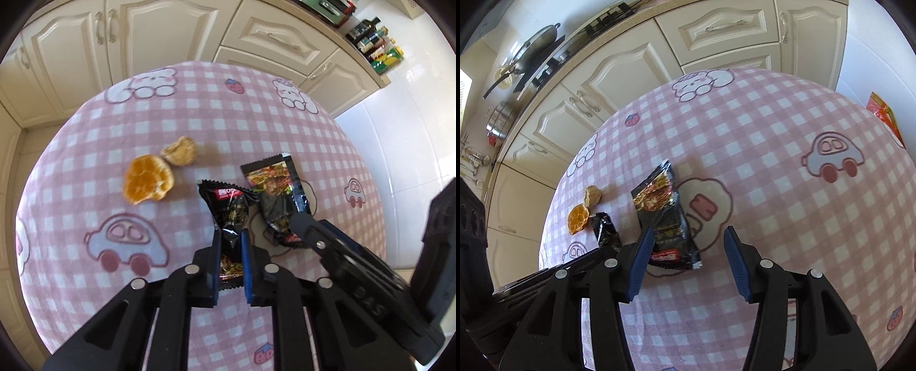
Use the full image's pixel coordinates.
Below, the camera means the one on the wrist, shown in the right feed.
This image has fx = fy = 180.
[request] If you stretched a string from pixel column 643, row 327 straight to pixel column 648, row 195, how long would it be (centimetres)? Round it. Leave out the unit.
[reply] 13
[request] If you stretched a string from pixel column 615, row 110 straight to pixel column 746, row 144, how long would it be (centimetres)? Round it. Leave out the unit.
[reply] 69
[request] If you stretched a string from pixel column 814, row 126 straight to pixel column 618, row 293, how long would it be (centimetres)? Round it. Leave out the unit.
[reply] 19
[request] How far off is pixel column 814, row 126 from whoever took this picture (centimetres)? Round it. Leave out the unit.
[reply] 13
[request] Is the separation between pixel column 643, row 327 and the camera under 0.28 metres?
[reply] Yes.
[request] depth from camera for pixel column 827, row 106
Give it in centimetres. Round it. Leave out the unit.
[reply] 13
